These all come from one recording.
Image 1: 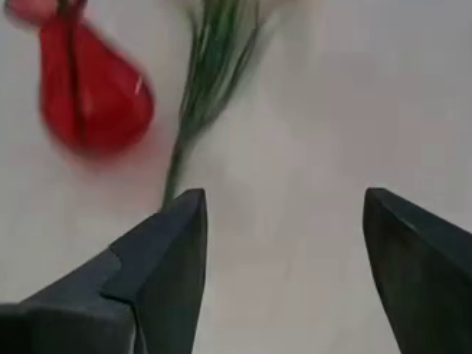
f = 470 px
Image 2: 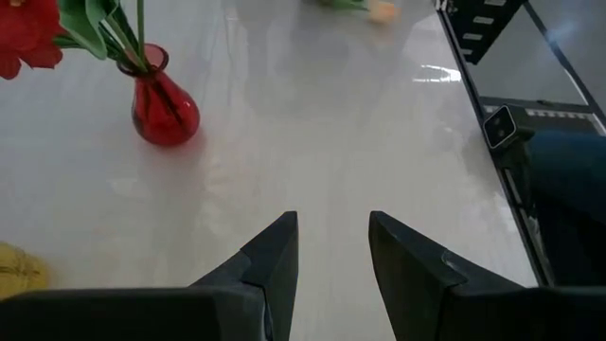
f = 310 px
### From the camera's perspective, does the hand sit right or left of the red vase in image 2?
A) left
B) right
B) right

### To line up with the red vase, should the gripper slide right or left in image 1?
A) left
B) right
A) left

